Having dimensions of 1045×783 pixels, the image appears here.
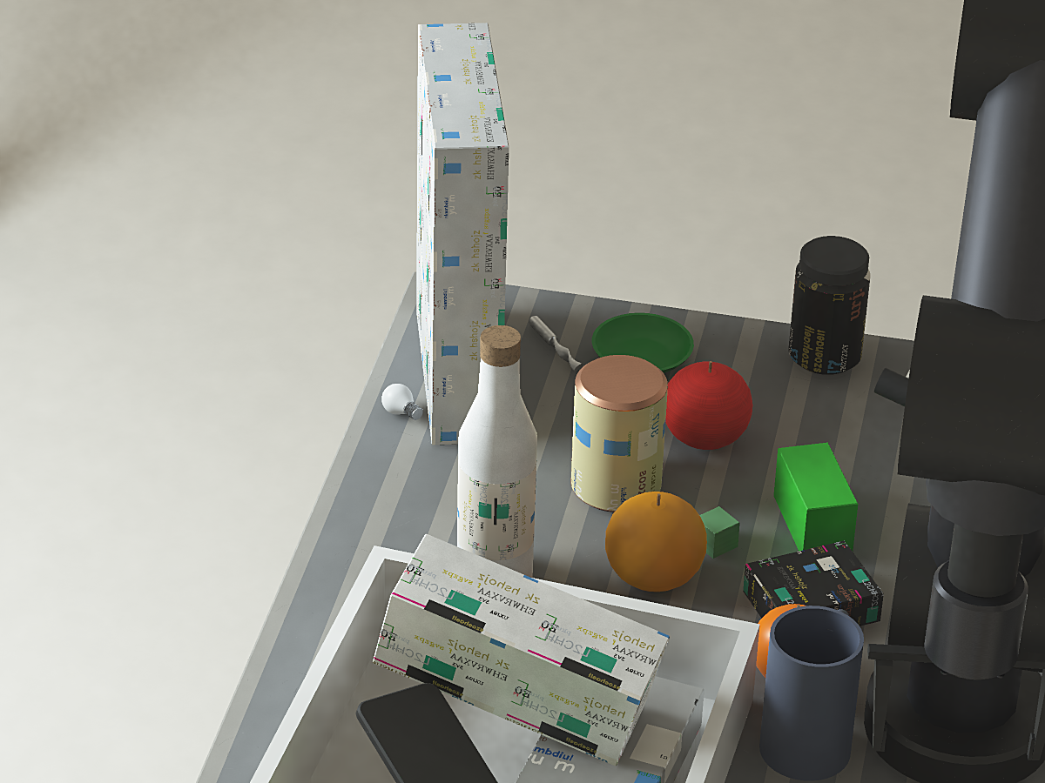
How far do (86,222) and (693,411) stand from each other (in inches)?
63.77

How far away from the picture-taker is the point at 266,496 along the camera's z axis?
357.3cm

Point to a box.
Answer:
(815,582)

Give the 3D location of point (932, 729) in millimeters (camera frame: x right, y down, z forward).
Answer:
(299, 247, 2295)

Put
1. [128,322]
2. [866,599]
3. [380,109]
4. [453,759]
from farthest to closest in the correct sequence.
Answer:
[380,109] → [128,322] → [866,599] → [453,759]

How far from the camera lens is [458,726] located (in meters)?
2.239

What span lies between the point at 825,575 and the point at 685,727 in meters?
0.221

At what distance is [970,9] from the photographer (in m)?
1.874

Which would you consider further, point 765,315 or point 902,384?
point 765,315

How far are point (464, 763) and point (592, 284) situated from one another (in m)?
1.765

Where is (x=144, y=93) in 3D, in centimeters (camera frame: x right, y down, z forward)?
(-51.5, -40.6, 427.9)

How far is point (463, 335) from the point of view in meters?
2.550

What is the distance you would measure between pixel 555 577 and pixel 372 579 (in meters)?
0.187

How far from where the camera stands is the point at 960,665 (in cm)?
191.3

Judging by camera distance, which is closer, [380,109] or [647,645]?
[647,645]

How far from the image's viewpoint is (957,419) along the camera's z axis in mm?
1794

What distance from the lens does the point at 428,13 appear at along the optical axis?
4.476 m

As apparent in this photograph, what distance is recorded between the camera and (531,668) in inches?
87.22
